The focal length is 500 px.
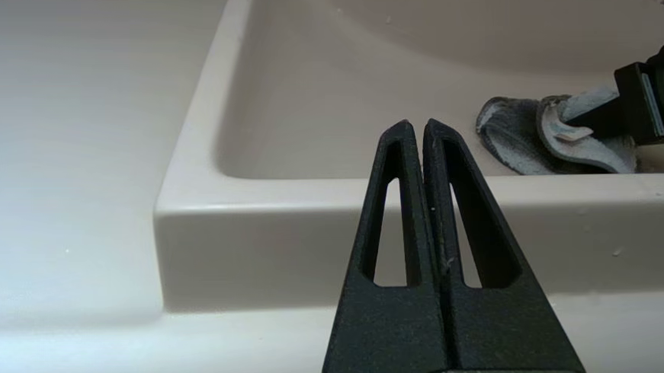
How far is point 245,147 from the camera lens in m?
0.227

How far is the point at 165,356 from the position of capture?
0.193 metres

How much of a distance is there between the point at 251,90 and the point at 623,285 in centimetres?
19.4

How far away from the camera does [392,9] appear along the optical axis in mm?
452

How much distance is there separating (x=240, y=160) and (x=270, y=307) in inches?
2.47

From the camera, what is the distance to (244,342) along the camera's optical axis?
19.5 centimetres

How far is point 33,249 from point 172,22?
0.226 metres

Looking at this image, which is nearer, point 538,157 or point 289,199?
point 289,199

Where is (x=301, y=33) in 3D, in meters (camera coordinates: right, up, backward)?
(-0.024, 0.124, -0.397)

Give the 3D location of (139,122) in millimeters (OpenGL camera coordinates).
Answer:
(-114, 39, -305)

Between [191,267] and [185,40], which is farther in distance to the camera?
[185,40]

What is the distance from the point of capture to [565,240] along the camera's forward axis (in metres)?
0.182

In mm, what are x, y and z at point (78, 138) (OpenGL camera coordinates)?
(-145, 28, -296)

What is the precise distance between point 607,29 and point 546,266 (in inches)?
14.96

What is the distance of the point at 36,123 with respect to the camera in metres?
0.307

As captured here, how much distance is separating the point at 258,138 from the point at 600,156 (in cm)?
22.9

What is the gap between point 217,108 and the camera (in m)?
0.215

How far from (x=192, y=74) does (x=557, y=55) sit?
13.76 inches

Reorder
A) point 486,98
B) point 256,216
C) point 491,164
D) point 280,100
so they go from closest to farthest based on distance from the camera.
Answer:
point 256,216 < point 280,100 < point 491,164 < point 486,98

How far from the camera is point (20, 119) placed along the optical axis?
0.309 metres

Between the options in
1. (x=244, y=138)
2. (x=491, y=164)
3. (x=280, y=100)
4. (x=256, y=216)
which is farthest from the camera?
(x=491, y=164)

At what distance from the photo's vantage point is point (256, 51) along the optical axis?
0.929 feet

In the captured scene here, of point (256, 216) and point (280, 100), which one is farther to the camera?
point (280, 100)
